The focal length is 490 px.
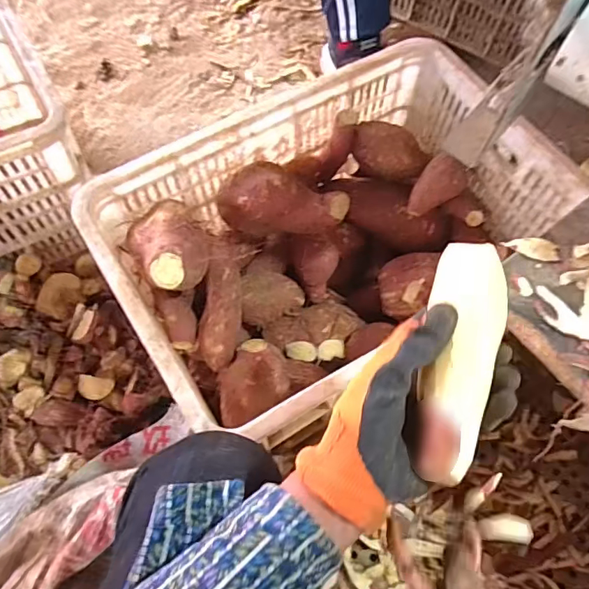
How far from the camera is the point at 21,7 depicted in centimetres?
112.9

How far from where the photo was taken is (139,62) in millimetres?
1049

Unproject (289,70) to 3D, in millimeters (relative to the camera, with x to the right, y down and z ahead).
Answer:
(-9, -462, 1030)

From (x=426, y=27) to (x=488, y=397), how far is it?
0.934m

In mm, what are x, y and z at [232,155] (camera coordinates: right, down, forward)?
(-83, -184, 655)

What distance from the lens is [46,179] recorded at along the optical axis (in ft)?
2.237

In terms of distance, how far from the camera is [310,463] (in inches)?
11.12

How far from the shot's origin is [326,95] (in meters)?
0.653

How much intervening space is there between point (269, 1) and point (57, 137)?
727mm

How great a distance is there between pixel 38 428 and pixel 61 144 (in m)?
0.394

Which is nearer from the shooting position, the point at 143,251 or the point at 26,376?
the point at 143,251

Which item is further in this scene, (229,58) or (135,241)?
(229,58)

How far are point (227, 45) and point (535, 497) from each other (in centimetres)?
103.6

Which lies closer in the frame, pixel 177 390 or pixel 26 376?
pixel 177 390

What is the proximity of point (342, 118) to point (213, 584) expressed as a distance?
57.0cm

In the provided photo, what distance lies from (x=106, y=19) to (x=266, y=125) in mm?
725

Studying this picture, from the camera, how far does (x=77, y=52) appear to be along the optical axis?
1.060 meters

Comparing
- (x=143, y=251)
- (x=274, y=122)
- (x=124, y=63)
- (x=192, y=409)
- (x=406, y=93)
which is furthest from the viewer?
(x=124, y=63)

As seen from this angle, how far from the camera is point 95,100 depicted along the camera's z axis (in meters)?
0.994

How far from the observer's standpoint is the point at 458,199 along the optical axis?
0.740 metres

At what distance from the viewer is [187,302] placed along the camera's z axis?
25.62 inches

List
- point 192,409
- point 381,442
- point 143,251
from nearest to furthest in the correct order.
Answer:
1. point 381,442
2. point 192,409
3. point 143,251

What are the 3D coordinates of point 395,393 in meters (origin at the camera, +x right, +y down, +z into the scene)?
(0.059, 0.058, 0.283)
